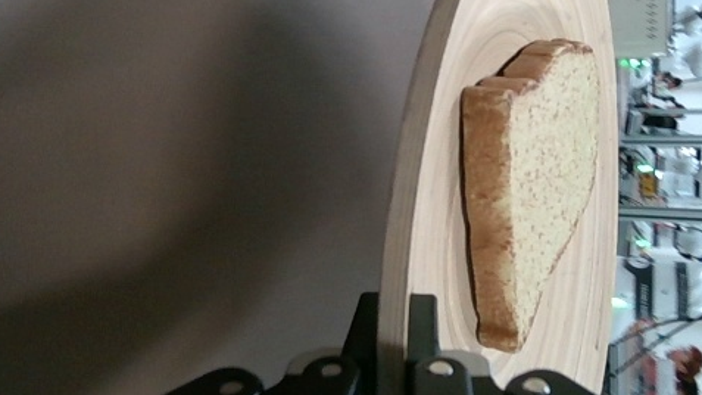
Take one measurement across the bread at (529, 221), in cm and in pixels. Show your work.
Real size ~ 12.4 cm
Endpoints: (529, 44), (529, 333)
Size in pixels = 333 - 44 = 289 px
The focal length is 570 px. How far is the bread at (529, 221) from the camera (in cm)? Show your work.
Distance = focal length * real size / size in pixels = 570 * 12.4 / 289 = 24.5 cm
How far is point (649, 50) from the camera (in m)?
0.991
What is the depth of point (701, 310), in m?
1.075
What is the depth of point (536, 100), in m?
0.221
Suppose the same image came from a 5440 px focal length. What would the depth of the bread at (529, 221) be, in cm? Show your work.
Distance = focal length * real size / size in pixels = 5440 * 12.4 / 289 = 233.4 cm
